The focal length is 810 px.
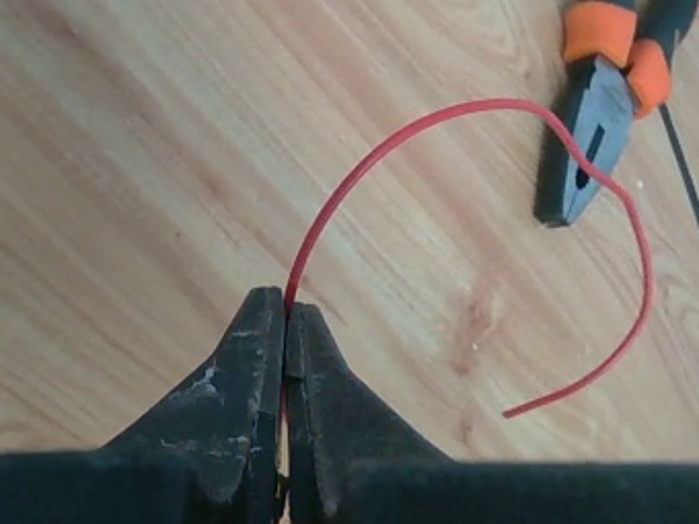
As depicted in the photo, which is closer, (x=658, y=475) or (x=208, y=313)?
(x=658, y=475)

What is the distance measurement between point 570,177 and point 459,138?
4.4 cm

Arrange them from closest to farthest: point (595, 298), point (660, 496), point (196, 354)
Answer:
point (660, 496)
point (196, 354)
point (595, 298)

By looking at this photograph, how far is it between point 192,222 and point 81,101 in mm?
42

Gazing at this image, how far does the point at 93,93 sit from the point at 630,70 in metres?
0.210

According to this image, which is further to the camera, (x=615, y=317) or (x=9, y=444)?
(x=615, y=317)

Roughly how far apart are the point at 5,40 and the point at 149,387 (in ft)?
0.296

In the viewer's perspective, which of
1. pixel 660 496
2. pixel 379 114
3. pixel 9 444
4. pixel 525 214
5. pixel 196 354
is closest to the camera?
pixel 660 496

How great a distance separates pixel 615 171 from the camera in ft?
1.071

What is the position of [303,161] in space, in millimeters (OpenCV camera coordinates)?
(-14, -29, 231)

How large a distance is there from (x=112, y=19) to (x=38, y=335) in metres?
0.081

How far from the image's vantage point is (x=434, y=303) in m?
0.259

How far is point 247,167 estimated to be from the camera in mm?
219

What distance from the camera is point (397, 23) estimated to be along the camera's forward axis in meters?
0.260

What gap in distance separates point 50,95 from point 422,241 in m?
0.123

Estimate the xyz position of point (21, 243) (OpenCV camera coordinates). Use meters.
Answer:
(-0.075, -0.004, 0.179)

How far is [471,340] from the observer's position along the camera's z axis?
267 mm

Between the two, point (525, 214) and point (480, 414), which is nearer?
point (480, 414)

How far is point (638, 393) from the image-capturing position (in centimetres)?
32.1

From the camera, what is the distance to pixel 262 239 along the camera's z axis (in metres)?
0.220

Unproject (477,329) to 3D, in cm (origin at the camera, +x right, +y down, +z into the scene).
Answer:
(4.2, 2.2, 27.0)

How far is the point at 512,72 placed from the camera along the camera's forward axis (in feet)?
0.961

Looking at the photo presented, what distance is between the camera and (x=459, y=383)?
26.2 cm
